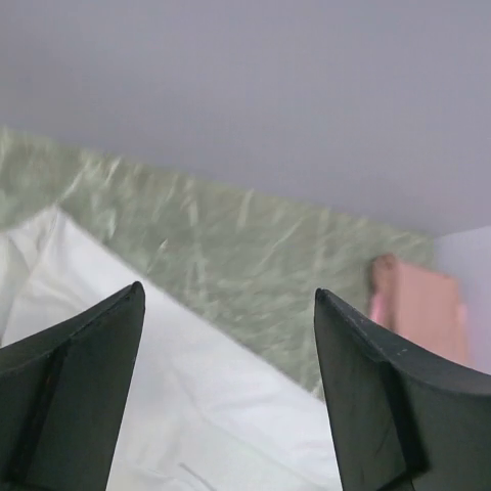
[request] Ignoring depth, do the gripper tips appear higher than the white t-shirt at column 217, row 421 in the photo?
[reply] yes
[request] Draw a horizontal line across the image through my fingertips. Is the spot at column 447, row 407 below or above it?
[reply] below
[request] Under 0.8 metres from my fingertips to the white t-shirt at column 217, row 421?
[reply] yes
